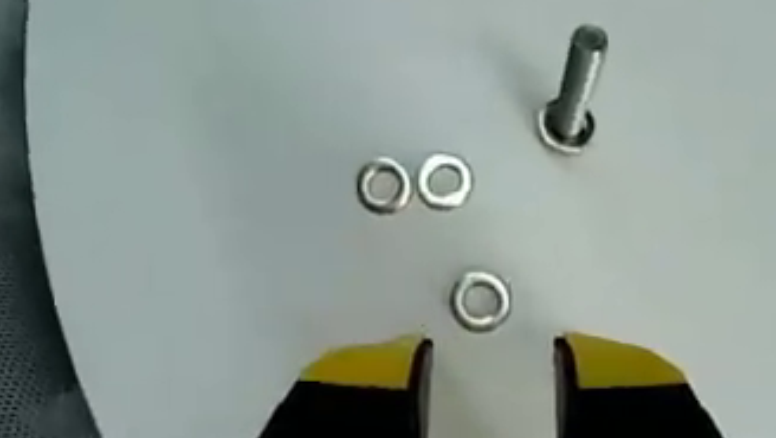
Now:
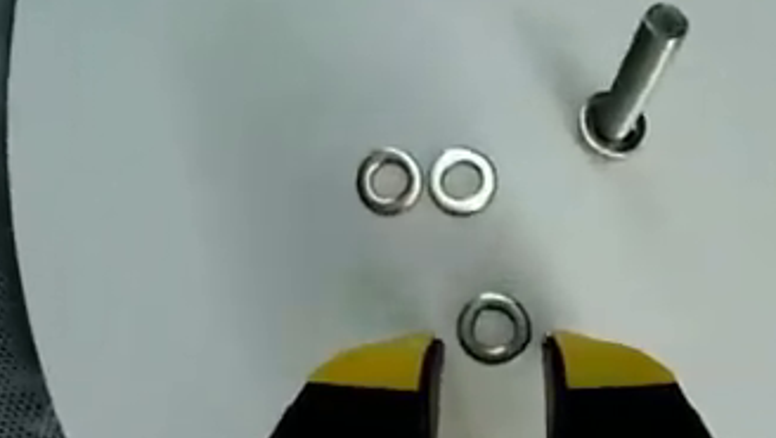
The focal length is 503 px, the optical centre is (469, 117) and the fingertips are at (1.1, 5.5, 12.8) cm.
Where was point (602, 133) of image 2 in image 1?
[557, 132]
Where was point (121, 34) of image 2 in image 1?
[129, 72]
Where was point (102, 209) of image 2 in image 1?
[125, 227]
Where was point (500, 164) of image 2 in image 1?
[475, 165]
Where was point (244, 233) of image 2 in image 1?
[258, 238]
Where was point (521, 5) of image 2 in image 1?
[483, 29]
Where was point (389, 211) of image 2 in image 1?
[385, 211]
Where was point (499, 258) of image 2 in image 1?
[481, 245]
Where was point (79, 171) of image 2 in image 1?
[100, 196]
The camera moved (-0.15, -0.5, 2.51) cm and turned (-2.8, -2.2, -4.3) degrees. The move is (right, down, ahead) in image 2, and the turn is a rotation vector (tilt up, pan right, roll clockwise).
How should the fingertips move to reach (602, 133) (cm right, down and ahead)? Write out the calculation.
Match in image 1: (557, 132)
Lens distortion: too large to triangulate
Depth by eye ≈ 13.4 cm
Right of the camera = (x - centre x) · depth / focal length = (602 - 469) · 13.4 / 503 = 3.5 cm
Down from the camera = (y - centre y) · depth / focal length = (133 - 117) · 13.4 / 503 = 0.4 cm
From the fingertips = (right, down, depth) - fingertips = (3.5, 0.4, 13.4) - (1.1, 5.5, 12.8) = (2.4, -5.1, 0.6) cm
If I closed now, would that point be between the fingertips? no
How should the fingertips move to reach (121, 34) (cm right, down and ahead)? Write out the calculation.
Match in image 1: (129, 72)
Lens distortion: too large to triangulate
Depth by eye ≈ 16.7 cm
Right of the camera ≈ -14.2 cm
Down from the camera ≈ -3.4 cm
From the fingertips = (right, down, depth) - fingertips = (-14.2, -3.4, 16.7) - (1.1, 5.5, 12.8) = (-15.3, -8.9, 3.9) cm
If I closed now, would that point be between the fingertips? no
